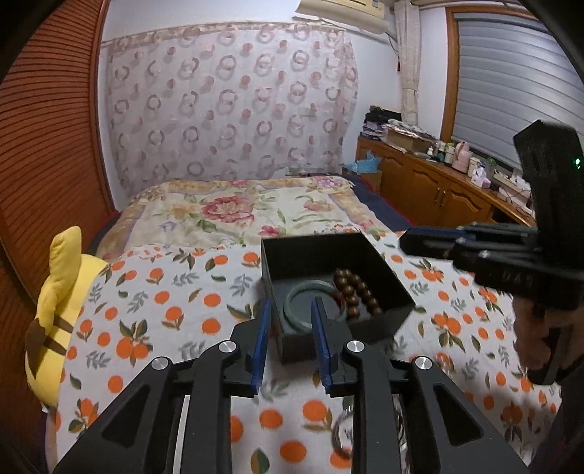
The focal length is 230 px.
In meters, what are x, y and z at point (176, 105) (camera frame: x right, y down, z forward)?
(-0.971, -1.205, 1.423)

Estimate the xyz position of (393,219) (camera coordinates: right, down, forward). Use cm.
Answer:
(51.3, -14.5, 104.4)

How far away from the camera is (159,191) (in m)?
1.073

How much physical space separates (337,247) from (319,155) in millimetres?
2001

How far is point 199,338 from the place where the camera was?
0.666 feet

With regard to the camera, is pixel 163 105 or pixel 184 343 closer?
pixel 184 343

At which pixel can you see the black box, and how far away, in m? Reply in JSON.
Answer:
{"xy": [292, 251], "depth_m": 0.265}

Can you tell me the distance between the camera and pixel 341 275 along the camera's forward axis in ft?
0.868

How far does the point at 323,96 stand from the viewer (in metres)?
1.707

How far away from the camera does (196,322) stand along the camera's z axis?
0.718ft

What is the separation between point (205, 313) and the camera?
0.755 feet

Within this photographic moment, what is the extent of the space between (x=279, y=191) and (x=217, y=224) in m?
0.456

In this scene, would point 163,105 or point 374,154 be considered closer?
point 163,105

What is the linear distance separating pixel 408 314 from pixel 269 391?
14.8cm

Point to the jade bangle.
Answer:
(308, 291)

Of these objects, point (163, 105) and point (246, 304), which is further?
point (163, 105)

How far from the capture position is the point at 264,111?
170.0 centimetres

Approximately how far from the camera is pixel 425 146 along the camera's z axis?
1.468 m
